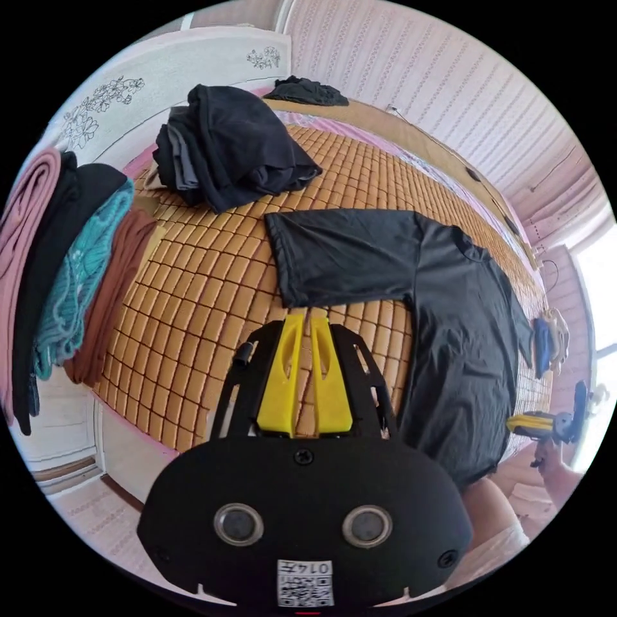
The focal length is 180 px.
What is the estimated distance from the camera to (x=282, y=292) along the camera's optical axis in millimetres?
235

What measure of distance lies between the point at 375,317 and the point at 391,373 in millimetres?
85

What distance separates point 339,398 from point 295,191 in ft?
1.138

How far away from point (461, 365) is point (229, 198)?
0.475 m

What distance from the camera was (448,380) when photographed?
23.6 centimetres

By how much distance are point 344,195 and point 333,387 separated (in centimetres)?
35.7

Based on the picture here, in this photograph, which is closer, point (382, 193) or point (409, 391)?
point (409, 391)

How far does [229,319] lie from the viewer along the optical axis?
0.217m

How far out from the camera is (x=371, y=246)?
276 millimetres

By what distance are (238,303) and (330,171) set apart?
34.5cm

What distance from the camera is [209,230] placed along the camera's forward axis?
9.58 inches

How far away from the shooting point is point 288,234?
0.852 ft

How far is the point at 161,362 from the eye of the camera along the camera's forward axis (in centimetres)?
18.6

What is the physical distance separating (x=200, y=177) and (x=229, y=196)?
0.056 m

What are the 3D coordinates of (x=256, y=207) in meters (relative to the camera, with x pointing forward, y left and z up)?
(0.268, 0.093, 0.182)

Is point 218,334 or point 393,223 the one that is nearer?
point 218,334

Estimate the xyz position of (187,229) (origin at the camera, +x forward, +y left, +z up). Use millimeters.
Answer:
(238, 204, 141)

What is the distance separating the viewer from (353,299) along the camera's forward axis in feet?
0.820

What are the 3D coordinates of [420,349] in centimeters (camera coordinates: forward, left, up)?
(24.8, -16.9, -5.6)

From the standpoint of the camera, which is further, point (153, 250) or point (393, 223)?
point (393, 223)

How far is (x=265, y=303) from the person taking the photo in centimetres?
23.0
